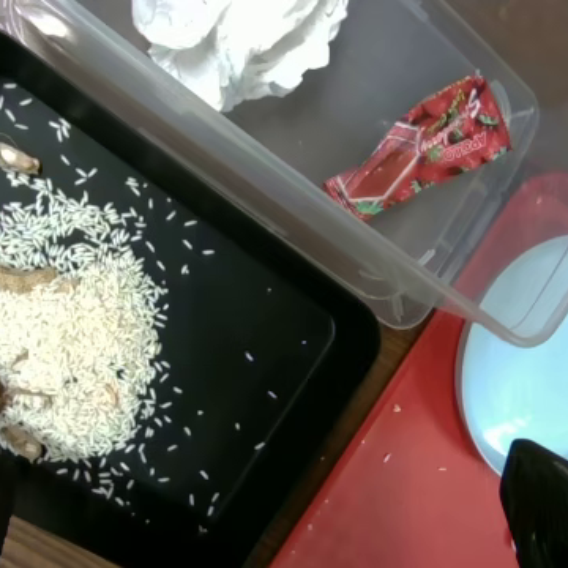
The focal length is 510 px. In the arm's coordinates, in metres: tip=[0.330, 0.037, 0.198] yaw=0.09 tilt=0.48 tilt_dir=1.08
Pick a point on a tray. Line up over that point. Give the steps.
Tray: pixel (269, 332)
Spot straight below the gripper: (156, 322)
Offset right in the image ≈ 0.069 m
Offset up in the image ≈ -0.007 m
Image right, in the arm's axes = (cos(yaw), sin(yaw)) = (cos(0.09), sin(0.09)) = (0.996, 0.090)
Image up, in the arm's axes = (-sin(yaw), cos(yaw)) = (-0.090, 0.996)
Move = offset right · image right + offset up · image up = 0.069 · (0.996, 0.090) + (-0.007) · (-0.090, 0.996) = (0.069, -0.001) m
New position = tip + move = (0.330, 0.037) + (0.069, -0.001) = (0.399, 0.036) m
Length of the move = √(0.069² + (-0.001)²) = 0.069 m
Lined up before the move (within 0.02 m)? 0.069 ≥ 0.02, so no
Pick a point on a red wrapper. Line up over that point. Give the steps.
Red wrapper: pixel (448, 136)
Spot straight below the gripper: (156, 322)
Offset right in the image ≈ 0.178 m
Offset up in the image ≈ 0.115 m
Image right, in the arm's axes = (cos(yaw), sin(yaw)) = (cos(0.09), sin(0.09)) = (0.996, 0.090)
Image up, in the arm's axes = (-sin(yaw), cos(yaw)) = (-0.090, 0.996)
Move = offset right · image right + offset up · image up = 0.178 · (0.996, 0.090) + 0.115 · (-0.090, 0.996) = (0.167, 0.131) m
New position = tip + move = (0.330, 0.037) + (0.167, 0.131) = (0.497, 0.168) m
Length of the move = √(0.167² + 0.131²) = 0.212 m
Lined up before the move (within 0.02 m)? 0.212 ≥ 0.02, so no
